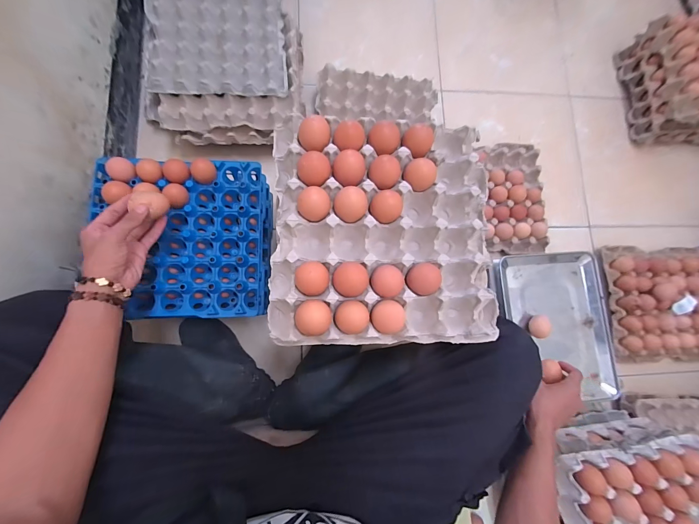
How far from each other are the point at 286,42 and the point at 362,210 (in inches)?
22.61

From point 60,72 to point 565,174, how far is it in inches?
47.26

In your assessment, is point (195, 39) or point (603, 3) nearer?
point (195, 39)

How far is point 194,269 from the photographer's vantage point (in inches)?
20.47

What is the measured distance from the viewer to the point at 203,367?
0.51 m

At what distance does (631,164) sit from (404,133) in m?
0.94

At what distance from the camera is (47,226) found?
0.48m

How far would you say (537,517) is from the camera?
1.225 ft

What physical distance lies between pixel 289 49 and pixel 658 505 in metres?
1.12

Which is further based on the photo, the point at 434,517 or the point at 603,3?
the point at 603,3

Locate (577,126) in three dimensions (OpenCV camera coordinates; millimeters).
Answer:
(658, -392, 849)

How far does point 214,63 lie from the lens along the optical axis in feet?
2.13

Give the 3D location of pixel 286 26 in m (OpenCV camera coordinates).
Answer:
(-0.150, -0.561, 0.700)

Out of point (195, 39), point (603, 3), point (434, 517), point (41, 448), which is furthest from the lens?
point (603, 3)

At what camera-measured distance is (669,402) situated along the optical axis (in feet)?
2.26

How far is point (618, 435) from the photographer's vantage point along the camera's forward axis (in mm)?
582

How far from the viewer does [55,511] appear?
0.23 metres

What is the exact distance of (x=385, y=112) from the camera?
723mm

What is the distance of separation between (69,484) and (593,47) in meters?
1.44

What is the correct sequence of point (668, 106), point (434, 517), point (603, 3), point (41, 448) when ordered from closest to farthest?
point (41, 448) → point (434, 517) → point (668, 106) → point (603, 3)

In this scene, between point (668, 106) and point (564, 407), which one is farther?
point (668, 106)

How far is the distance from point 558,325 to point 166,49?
104.7 centimetres

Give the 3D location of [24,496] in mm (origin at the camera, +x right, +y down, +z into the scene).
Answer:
(-259, 187, 234)
